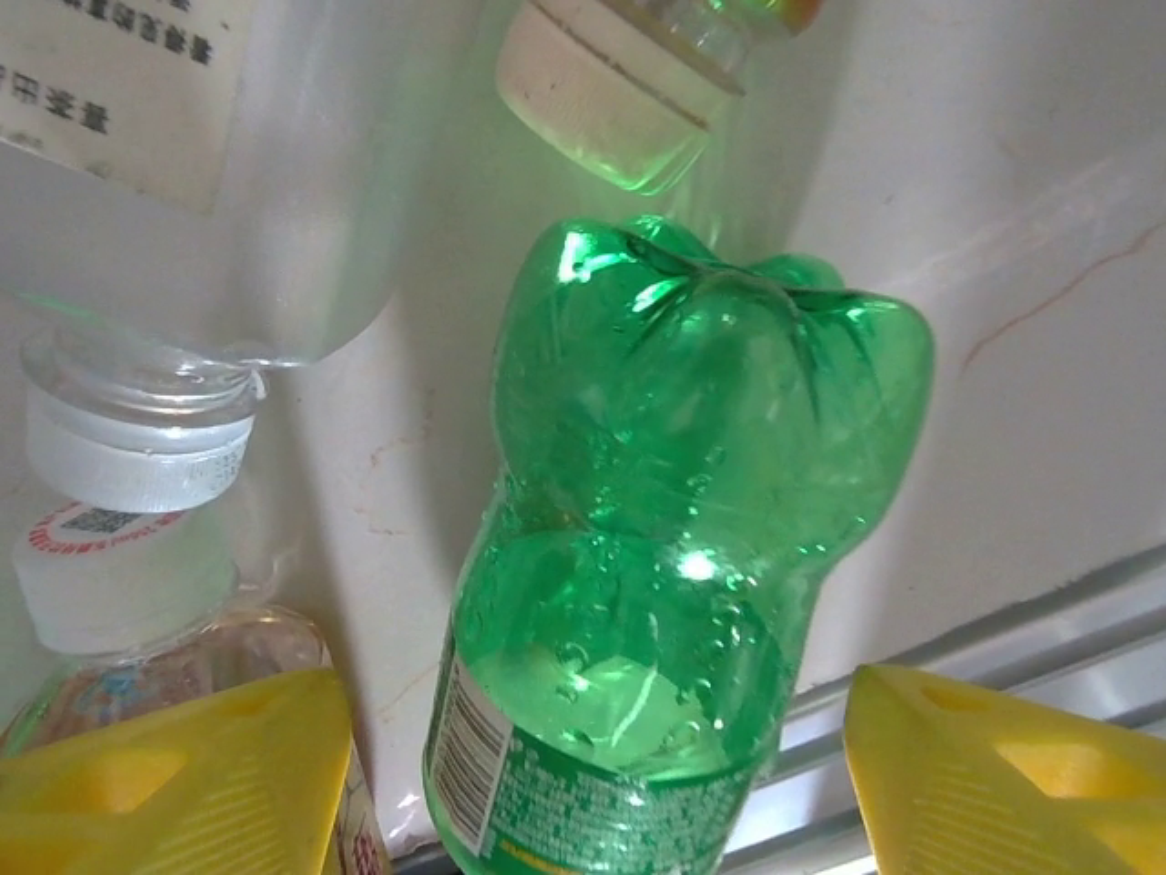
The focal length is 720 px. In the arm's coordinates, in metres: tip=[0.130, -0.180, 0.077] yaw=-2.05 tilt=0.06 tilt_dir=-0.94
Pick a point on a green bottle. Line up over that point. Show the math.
Green bottle: pixel (675, 549)
Going straight down, the gripper lands at: (594, 677)
Offset right in the image ≈ 0.010 m
Offset up in the image ≈ 0.019 m
Image right, in the arm's axes = (cos(yaw), sin(yaw)) = (cos(-2.05), sin(-2.05)) = (-0.461, -0.887)
Image up, in the arm's axes = (-sin(yaw), cos(yaw)) = (0.887, -0.461)
Move = offset right * image right + offset up * image up = 0.010 * (-0.461, -0.887) + 0.019 * (0.887, -0.461) = (0.012, -0.018) m
New position = tip + move = (0.130, -0.180) + (0.012, -0.018) = (0.142, -0.198) m
Distance to move = sqrt(0.012^2 + (-0.018)^2) = 0.022 m
Lined up before moving (within 0.02 m)? 0.022 >= 0.02, so no
